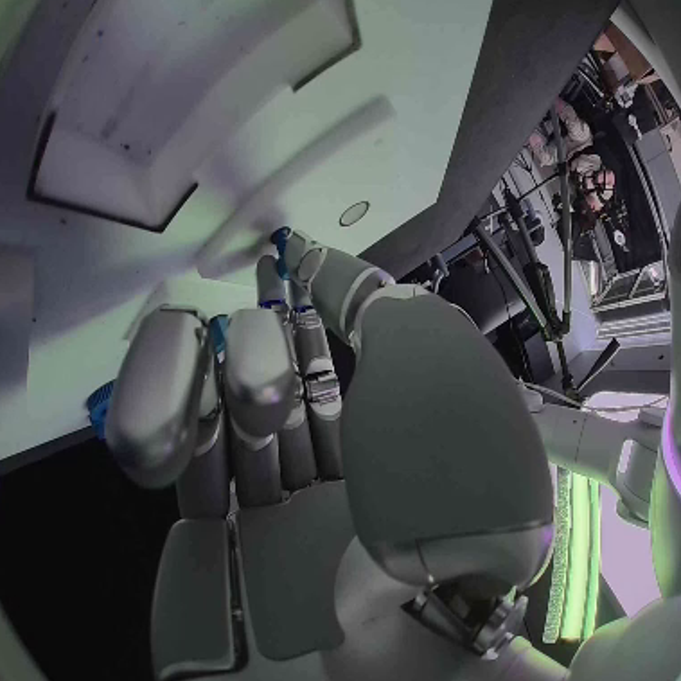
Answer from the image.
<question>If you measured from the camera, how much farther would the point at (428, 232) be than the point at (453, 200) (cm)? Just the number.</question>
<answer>7.8</answer>
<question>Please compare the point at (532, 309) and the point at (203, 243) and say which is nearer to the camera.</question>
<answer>point at (203, 243)</answer>
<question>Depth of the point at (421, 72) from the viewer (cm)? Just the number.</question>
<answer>7.2</answer>
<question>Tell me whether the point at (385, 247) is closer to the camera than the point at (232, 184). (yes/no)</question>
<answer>no</answer>
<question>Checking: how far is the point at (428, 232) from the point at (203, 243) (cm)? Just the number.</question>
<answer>32.3</answer>
